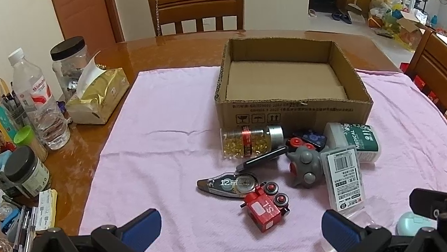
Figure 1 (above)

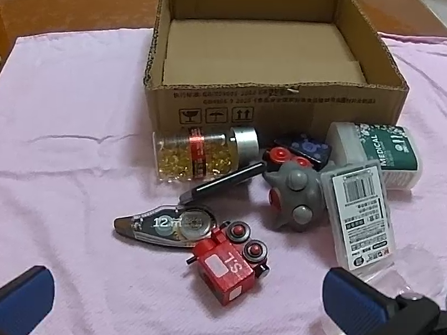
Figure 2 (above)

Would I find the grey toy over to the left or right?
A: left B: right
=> B
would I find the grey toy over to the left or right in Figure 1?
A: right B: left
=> A
